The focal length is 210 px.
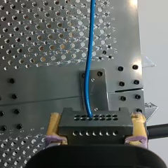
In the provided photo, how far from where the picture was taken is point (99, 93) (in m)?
0.414

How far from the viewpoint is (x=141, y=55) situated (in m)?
0.428

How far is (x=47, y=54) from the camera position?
0.409 m

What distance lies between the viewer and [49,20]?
0.403m

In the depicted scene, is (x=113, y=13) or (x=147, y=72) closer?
(x=113, y=13)

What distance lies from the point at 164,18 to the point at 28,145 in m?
0.379

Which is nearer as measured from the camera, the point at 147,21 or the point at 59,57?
the point at 59,57

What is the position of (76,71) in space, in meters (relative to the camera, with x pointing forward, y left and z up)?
(0.413, 0.014, 0.025)

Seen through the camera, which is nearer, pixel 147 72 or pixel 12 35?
pixel 12 35

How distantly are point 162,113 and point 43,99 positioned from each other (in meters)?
0.257

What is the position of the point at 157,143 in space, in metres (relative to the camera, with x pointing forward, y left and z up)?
(0.459, -0.164, -0.132)

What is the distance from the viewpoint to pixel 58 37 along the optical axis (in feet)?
1.334

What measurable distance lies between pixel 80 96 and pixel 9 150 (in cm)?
17.9

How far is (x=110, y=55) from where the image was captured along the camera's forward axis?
1.351 ft

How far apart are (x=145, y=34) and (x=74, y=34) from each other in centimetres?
14.9

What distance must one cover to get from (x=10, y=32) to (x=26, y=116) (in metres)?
0.162

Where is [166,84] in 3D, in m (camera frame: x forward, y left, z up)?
(0.448, -0.179, -0.001)

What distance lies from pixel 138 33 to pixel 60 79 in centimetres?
17.7

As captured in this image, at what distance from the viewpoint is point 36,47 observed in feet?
1.337

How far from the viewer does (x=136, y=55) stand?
412mm

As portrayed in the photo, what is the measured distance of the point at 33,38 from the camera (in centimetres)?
40.6
